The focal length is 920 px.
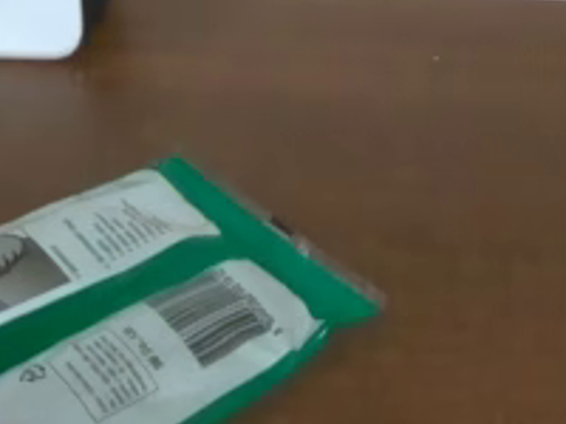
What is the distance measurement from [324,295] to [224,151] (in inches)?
5.21

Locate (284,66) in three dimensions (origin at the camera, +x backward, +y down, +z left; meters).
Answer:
(-0.524, -0.083, -0.002)

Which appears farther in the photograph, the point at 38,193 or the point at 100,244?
the point at 38,193

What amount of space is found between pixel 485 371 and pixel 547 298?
1.95 inches

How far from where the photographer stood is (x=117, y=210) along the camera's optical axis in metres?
0.39

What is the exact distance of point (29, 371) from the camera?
1.042ft

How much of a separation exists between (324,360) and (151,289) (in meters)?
0.07

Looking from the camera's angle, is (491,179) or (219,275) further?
(491,179)

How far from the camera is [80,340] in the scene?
1.076 feet

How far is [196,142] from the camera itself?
0.46 m

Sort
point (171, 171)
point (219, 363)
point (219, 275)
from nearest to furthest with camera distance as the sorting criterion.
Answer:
point (219, 363), point (219, 275), point (171, 171)

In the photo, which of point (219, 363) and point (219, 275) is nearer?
point (219, 363)

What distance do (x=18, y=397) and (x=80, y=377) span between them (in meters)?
0.02

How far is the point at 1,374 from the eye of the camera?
1.041 feet

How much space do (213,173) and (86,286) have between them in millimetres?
110

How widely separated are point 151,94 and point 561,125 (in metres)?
0.22

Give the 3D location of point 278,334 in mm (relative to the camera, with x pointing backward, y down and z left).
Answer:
(-330, 42, 0)

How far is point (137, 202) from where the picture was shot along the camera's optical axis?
39.1cm

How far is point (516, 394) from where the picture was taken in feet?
1.06

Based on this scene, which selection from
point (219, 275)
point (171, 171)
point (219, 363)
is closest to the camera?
point (219, 363)

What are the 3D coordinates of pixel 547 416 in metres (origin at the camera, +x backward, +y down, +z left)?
(-0.314, 0.070, -0.091)

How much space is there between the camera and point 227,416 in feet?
1.04

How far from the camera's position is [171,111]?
48.8cm
